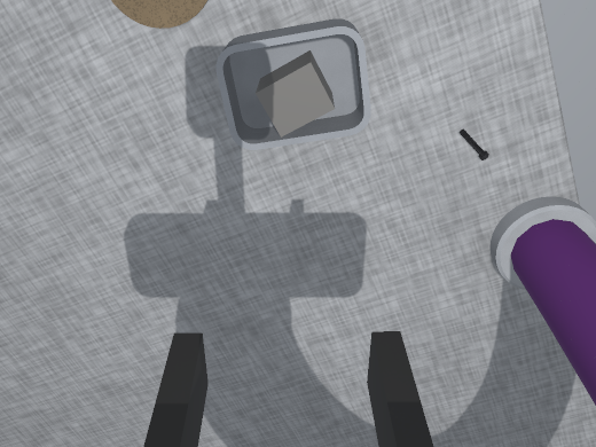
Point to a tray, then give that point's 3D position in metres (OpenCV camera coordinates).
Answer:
(271, 59), at (-0.021, -0.129, 0.409)

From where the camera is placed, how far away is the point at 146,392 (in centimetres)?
59.0

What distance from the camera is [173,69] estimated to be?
0.417 meters

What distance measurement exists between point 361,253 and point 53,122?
299 millimetres

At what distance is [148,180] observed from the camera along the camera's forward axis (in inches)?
18.26

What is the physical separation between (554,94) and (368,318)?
10.40 inches

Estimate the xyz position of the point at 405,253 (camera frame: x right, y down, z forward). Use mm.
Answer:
(101, 29, 497)

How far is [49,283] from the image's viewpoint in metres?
0.520

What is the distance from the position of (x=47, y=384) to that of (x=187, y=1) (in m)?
0.451

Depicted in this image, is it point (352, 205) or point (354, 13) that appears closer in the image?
point (354, 13)

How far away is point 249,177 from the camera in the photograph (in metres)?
0.461

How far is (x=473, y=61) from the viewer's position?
1.351 ft

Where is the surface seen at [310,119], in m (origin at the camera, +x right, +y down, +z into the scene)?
(0.009, -0.076, 0.385)

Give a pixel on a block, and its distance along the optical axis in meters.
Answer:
(295, 94), 0.376 meters

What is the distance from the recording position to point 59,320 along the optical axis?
54.2 cm

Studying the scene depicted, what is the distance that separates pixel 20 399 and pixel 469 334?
51.3 cm

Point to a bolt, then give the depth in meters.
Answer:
(475, 146), 0.439 meters

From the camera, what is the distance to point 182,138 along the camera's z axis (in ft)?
1.458
